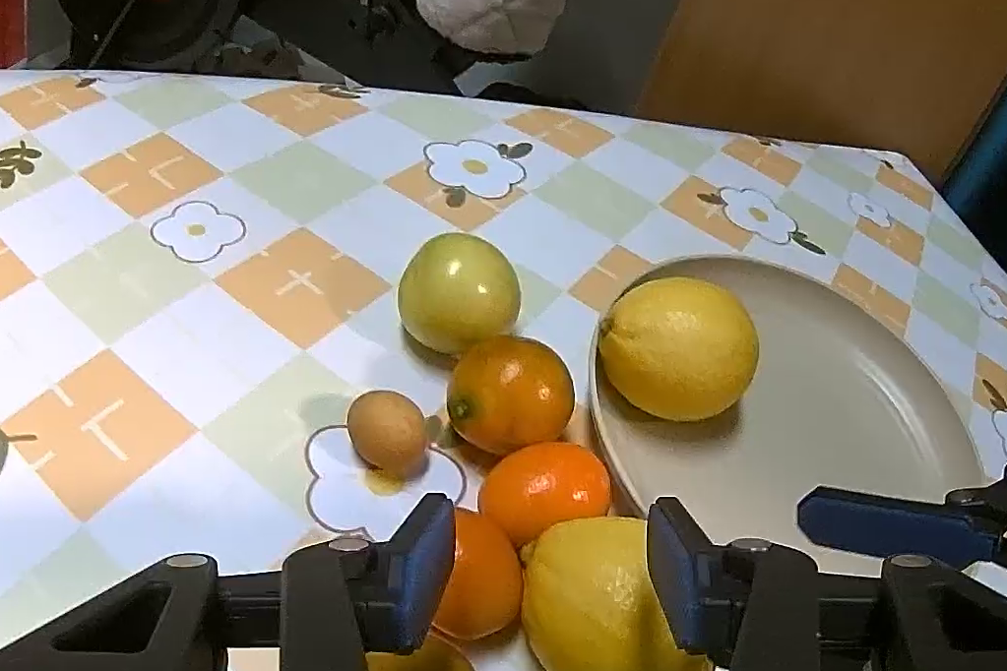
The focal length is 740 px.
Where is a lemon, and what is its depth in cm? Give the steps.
Location: (676, 341)
Endpoints: (598, 348), (758, 348)
Span in pixels = 758 - 598 = 160 px
Physical span: about 6.1 cm
Depth = focal length * physical span / span in pixels = 740 * 6.1 / 160 = 28.2 cm
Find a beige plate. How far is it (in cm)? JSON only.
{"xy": [841, 403], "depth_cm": 32.8}
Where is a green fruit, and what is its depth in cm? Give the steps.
Location: (458, 292)
Endpoints: (400, 316), (512, 266)
Span in pixels = sqrt((512 - 400)^2 + (316 - 266)^2) = 123 px
Physical span: about 4.6 cm
Depth = focal length * physical span / span in pixels = 740 * 4.6 / 123 = 27.7 cm
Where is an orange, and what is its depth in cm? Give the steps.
Location: (513, 395)
Endpoints: (447, 410), (570, 375)
Span in pixels = sqrt((570 - 447)^2 + (410 - 375)^2) = 128 px
Physical span: about 4.3 cm
Depth = focal length * physical span / span in pixels = 740 * 4.3 / 128 = 24.9 cm
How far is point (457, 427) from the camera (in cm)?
24.7
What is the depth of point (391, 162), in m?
0.37
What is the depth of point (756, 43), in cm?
60.6
